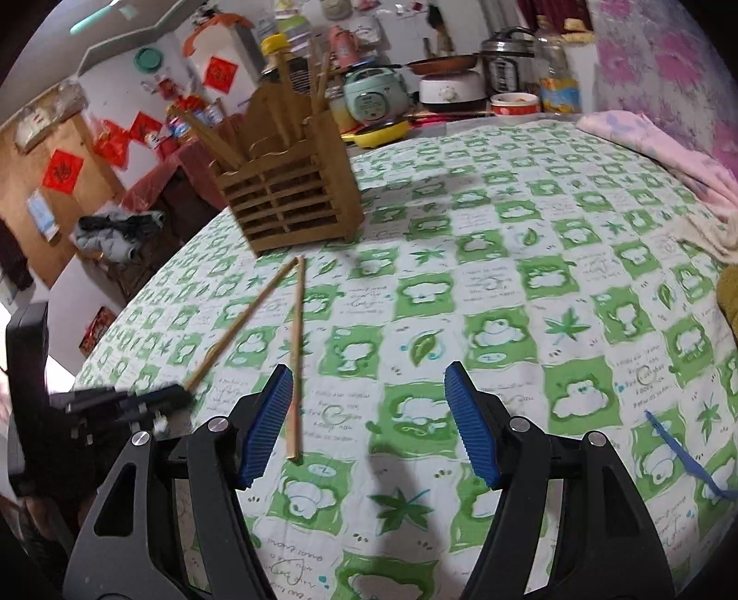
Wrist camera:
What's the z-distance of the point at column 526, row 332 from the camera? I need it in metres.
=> Estimated at 0.152 metres.
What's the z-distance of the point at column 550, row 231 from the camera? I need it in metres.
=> Estimated at 0.210 metres.
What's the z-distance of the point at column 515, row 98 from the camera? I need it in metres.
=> Estimated at 0.513 metres.
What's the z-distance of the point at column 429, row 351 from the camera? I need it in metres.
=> Estimated at 0.168 metres.
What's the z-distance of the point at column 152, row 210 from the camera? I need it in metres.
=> Estimated at 1.621 metres.
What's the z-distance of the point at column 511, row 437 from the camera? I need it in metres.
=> Estimated at 0.068 metres.
